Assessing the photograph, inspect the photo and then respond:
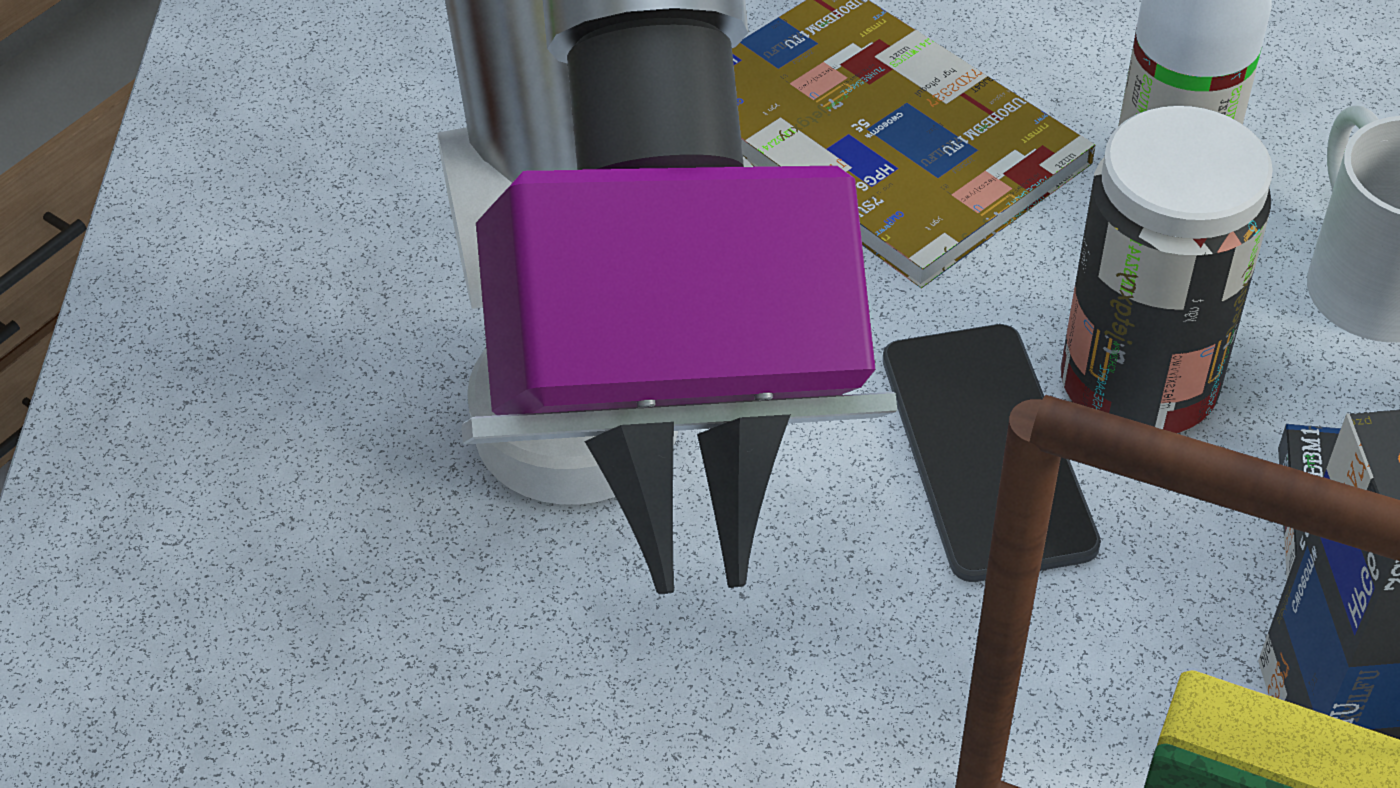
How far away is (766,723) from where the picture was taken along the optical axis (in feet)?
2.726

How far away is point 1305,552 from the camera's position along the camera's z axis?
2.525 ft

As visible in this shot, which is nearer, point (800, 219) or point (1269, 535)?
point (800, 219)

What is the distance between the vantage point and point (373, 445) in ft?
3.069

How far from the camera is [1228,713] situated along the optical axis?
0.544 metres

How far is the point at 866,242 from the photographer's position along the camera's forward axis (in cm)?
101.0

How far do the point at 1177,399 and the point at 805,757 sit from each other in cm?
24.5

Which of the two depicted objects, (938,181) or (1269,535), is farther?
(938,181)

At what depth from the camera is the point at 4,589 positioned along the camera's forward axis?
0.887 metres

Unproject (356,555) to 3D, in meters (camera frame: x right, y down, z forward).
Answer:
(-0.159, 0.075, 0.894)

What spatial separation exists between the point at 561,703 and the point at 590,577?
67 millimetres

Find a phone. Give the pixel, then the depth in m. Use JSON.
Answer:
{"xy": [968, 441], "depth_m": 0.916}

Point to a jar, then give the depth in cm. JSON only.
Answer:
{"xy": [1166, 265], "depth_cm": 83.0}

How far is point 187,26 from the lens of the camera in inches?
45.03

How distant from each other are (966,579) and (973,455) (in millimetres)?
67

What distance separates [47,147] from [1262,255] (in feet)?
3.119

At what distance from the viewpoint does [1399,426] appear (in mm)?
707

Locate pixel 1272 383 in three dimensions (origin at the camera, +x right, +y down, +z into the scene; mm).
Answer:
(279, -5, 944)
